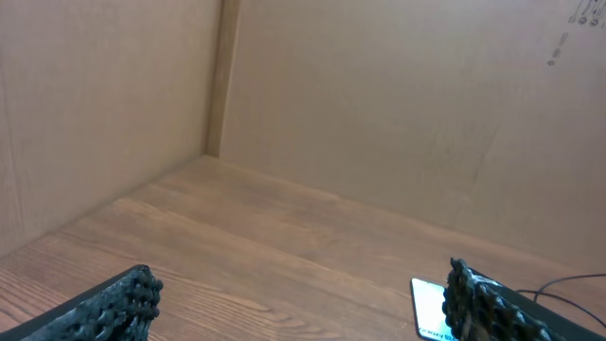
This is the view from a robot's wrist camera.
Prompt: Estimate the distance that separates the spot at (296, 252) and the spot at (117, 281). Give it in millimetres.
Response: 645 millimeters

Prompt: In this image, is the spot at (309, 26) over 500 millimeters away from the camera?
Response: Yes

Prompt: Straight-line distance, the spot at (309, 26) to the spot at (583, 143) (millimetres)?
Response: 806 millimeters

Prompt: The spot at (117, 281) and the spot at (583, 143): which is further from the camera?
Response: The spot at (583, 143)

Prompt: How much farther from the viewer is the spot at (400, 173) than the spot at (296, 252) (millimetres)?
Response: 251 millimeters

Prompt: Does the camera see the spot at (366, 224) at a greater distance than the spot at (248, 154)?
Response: No

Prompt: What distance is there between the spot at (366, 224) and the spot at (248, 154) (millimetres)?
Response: 467 millimeters

